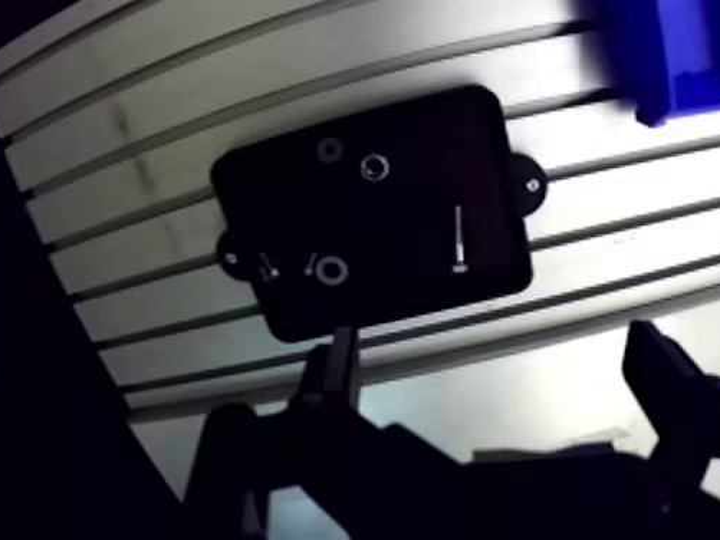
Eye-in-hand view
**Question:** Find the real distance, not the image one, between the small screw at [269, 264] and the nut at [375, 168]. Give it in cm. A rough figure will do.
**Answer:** Taking depth into account, the small screw at [269, 264] and the nut at [375, 168] are 11 centimetres apart.

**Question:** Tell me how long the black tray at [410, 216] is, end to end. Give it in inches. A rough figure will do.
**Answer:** Taking its longest dimension, the black tray at [410, 216] measures about 9 inches.

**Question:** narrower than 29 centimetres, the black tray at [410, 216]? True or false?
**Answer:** true

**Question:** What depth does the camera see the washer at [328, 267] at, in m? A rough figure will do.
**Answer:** The washer at [328, 267] is at a depth of 0.40 metres.

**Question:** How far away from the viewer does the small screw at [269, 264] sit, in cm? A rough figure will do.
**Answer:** The camera is separated from the small screw at [269, 264] by 39 centimetres.

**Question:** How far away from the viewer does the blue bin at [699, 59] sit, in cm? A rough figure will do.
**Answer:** From the lens, the blue bin at [699, 59] is about 33 centimetres away.

